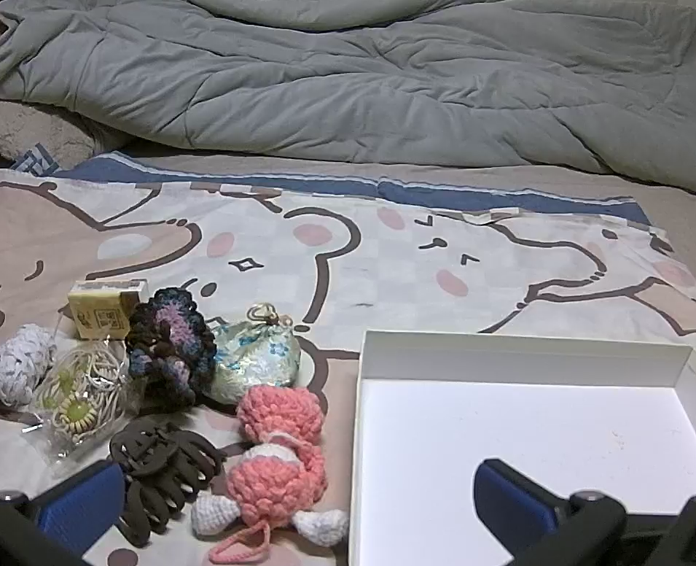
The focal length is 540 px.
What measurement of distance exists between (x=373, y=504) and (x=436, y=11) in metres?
1.067

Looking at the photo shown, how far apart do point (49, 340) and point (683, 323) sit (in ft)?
2.123

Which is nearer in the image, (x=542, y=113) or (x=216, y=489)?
(x=216, y=489)

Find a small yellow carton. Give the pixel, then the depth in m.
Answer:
(106,305), 0.449 m

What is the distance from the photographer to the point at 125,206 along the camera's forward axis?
2.157 ft

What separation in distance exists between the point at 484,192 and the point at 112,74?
1.966ft

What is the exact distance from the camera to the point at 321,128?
839 mm

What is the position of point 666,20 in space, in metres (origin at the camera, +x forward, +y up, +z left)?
(1.006, 0.626, -0.754)

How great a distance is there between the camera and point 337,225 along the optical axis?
64.1cm

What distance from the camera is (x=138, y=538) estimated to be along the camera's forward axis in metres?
0.307

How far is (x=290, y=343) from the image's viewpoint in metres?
0.431

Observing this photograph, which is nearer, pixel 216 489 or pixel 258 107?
pixel 216 489

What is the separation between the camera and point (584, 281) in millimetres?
587

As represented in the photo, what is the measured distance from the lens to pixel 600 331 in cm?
51.4

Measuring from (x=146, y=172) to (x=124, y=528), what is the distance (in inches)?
21.94

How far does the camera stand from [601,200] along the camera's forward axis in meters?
0.787

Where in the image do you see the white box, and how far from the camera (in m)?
[540,429], 0.409 m

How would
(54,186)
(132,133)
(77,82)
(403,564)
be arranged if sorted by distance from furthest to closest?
(132,133) > (77,82) > (54,186) > (403,564)

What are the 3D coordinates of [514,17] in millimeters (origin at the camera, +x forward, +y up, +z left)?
(1037, 577, -365)

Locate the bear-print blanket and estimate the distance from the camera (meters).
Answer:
(292, 254), 0.590 meters
